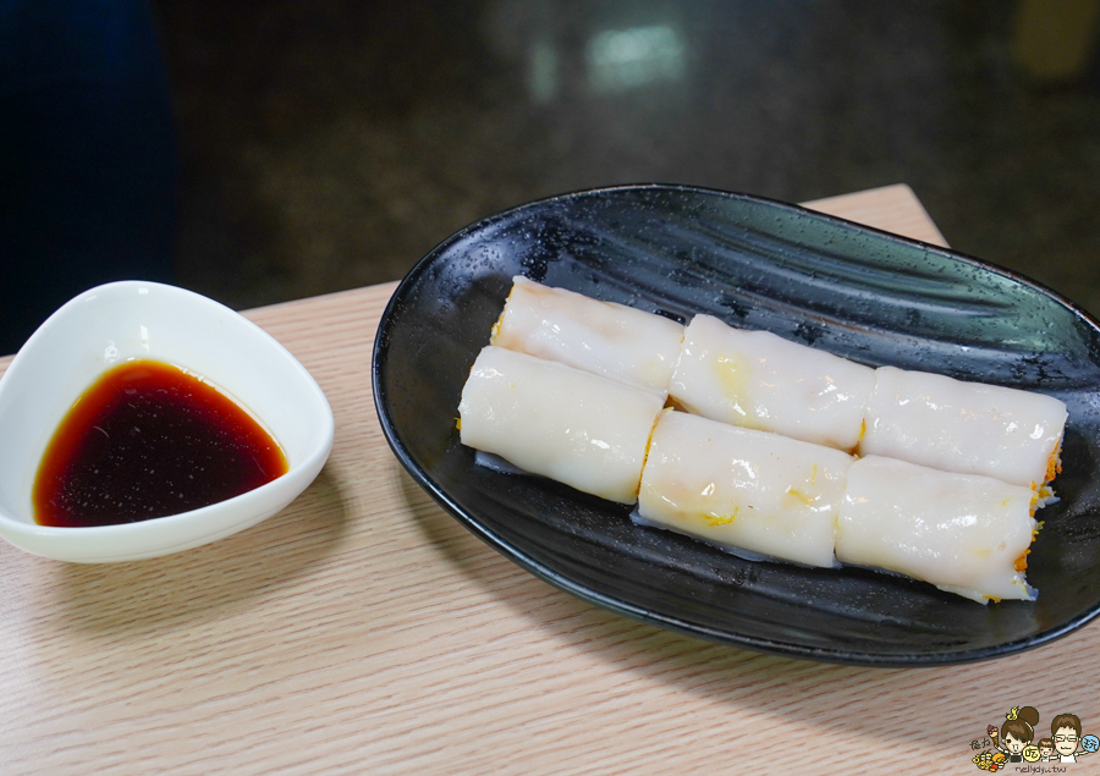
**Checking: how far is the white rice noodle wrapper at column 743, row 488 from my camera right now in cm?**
34.5

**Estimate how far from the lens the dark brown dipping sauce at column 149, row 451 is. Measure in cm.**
34.9

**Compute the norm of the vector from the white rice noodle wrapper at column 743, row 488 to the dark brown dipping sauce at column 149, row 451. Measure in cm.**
15.2

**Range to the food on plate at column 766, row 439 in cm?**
35.5

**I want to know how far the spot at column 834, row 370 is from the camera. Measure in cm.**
37.2

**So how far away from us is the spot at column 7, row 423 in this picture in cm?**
33.4

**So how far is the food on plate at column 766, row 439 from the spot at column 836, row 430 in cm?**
2.3

